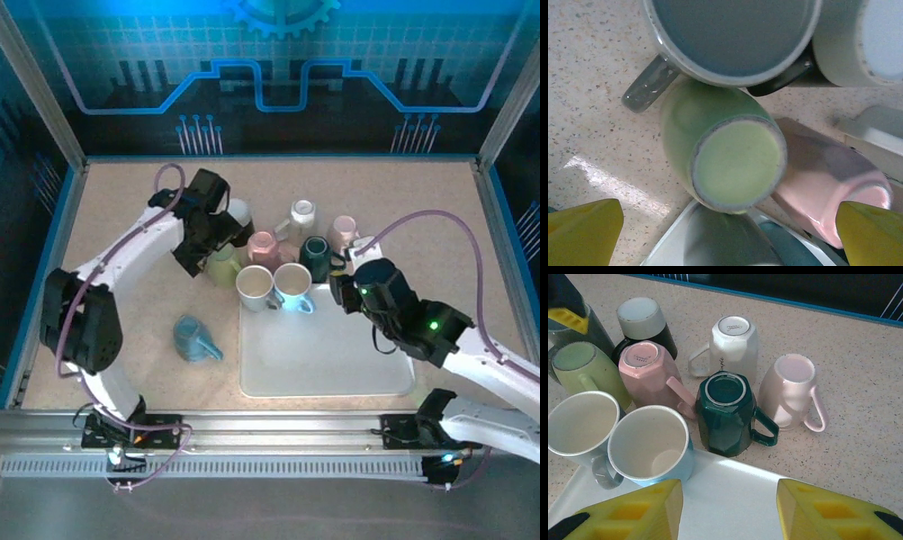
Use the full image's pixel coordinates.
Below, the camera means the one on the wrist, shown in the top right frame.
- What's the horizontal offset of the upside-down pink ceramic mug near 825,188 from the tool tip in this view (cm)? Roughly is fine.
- right 6 cm
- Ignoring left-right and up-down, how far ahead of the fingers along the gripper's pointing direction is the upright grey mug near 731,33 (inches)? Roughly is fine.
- 1 in
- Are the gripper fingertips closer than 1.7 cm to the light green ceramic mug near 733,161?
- no
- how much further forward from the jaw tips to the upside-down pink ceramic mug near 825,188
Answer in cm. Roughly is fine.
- 4 cm
